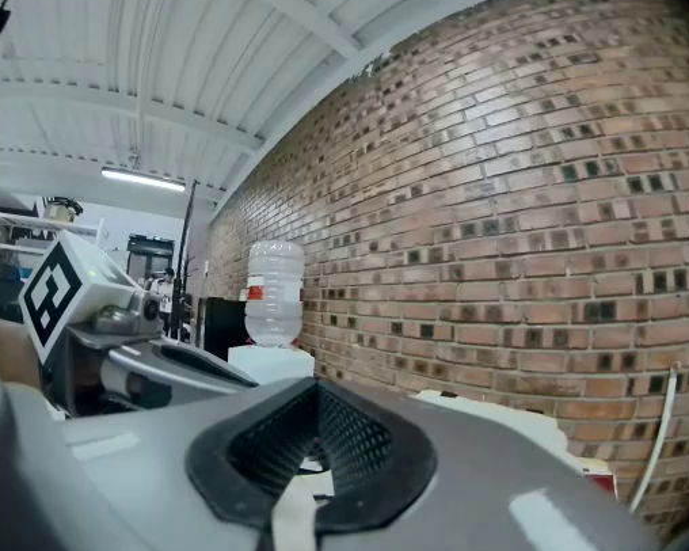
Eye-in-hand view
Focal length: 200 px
(1) How far is it from the spot at pixel (223, 314) over to the spot at pixel (189, 212) (meters)?
Solution: About 0.62 m
(2) Estimate how far from the lens the spot at pixel (319, 200) is. Answer in meters.
Solution: About 1.07 m
(3) What's the distance from my viewpoint to the spot at pixel (181, 167) (meters)?
Solution: About 2.22 m
